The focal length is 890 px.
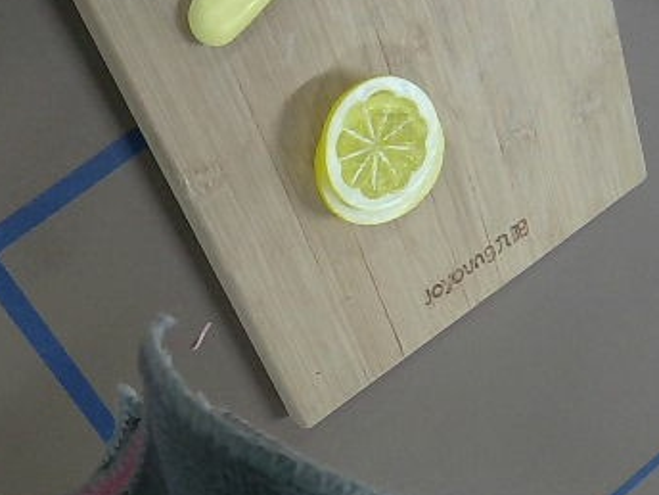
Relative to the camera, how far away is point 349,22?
0.386m

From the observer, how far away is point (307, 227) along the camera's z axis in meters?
0.405

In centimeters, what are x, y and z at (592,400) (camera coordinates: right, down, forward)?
(16.3, 9.6, 57.5)

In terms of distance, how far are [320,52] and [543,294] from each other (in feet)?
0.712

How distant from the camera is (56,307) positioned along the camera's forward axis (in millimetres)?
365

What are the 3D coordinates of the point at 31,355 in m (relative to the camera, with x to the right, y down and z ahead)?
(-0.126, 0.046, 0.365)

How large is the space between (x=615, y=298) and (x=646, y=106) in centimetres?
11.4

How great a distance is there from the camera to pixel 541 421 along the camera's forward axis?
0.555m

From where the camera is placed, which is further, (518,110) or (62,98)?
(518,110)

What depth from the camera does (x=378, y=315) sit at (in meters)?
0.442

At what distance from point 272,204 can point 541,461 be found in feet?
0.917

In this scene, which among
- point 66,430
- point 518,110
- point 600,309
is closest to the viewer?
point 66,430

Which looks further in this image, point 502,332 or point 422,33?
point 502,332

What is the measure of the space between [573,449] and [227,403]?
26.0 cm

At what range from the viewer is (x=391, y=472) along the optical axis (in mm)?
500

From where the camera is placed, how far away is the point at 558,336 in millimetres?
541

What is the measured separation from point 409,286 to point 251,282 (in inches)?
3.50

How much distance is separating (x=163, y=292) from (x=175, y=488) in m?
0.279

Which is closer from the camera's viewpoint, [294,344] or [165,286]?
[165,286]

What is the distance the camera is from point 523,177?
468 millimetres

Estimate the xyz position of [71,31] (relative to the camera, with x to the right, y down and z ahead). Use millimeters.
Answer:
(-99, -83, 340)

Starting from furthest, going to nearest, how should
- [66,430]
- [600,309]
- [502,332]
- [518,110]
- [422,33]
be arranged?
[600,309]
[502,332]
[518,110]
[422,33]
[66,430]

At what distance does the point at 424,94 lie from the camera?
1.291ft
